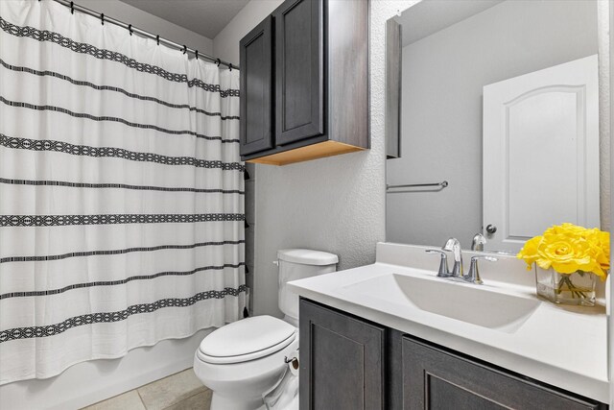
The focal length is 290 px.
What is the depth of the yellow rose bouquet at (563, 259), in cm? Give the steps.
Edges: (516, 256), (610, 256)
True size ≈ 23.2 cm
Apparent size = 610 - 516 = 94 px
Depth = focal length * true size / apparent size = 290 * 23.2 / 94 = 71.6 cm
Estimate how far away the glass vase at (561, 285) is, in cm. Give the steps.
Edges: (535, 282), (595, 291)
True size ≈ 15.2 cm
Apparent size = sqrt((595 - 535)^2 + (291 - 282)^2) = 61 px
Depth = focal length * true size / apparent size = 290 * 15.2 / 61 = 72.3 cm
